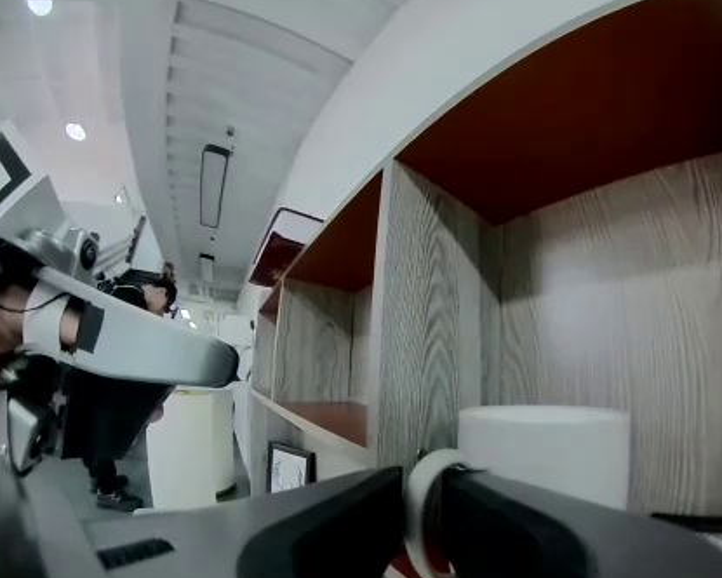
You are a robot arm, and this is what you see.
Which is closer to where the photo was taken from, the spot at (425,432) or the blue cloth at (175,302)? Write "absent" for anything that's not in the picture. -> absent
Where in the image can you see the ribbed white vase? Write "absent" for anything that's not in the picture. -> absent
